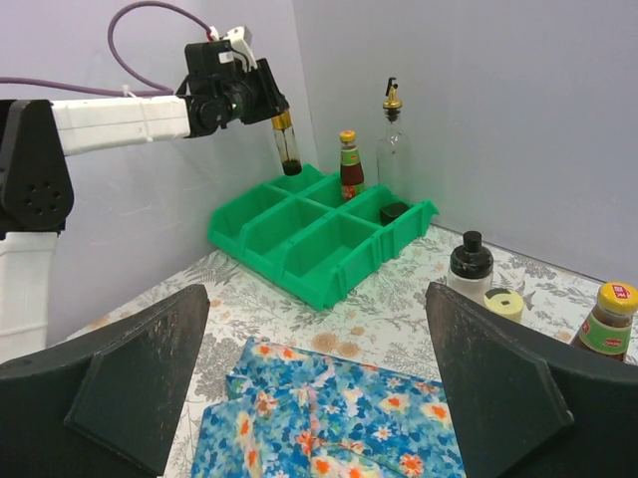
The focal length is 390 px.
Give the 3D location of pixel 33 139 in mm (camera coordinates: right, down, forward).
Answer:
(-270, -98, 365)

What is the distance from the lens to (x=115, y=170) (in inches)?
27.82

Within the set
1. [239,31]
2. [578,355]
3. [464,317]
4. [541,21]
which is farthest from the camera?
[239,31]

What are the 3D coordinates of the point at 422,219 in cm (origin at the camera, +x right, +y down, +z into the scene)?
(20.3, -4.7, 77.4)

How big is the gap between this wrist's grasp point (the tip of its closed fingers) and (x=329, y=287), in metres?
0.483

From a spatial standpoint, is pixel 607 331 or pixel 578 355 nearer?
pixel 578 355

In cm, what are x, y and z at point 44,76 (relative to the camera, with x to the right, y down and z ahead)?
(-42.0, -25.6, 59.1)

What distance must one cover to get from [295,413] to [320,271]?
0.308 meters

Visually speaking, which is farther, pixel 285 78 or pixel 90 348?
pixel 285 78

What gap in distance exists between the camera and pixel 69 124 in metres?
0.403

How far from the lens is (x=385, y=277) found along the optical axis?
71.2cm

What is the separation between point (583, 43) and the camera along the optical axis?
1.703 ft

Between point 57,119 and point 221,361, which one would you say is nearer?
point 57,119

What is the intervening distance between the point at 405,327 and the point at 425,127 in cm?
39.0

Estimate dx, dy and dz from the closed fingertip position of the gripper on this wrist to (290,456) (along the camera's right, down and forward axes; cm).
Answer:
(-3.1, 21.9, 28.4)

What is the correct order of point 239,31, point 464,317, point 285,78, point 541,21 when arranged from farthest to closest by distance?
point 285,78 → point 239,31 → point 541,21 → point 464,317

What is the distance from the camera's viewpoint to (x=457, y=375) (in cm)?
11.6

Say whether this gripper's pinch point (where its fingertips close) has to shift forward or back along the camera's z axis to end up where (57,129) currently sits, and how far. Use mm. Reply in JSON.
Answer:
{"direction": "forward", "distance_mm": 235}

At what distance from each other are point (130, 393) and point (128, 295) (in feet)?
2.605

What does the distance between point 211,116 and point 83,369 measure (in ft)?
1.770

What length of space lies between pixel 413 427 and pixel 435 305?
0.389 metres

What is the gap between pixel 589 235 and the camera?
0.629 metres

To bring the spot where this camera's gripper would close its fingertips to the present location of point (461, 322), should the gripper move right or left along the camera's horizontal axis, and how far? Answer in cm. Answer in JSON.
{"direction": "right", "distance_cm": 4.2}

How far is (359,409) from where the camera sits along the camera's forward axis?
49.4 centimetres

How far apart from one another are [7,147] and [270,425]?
1.291 ft

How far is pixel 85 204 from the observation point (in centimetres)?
69.0

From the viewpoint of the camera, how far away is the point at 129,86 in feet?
2.214
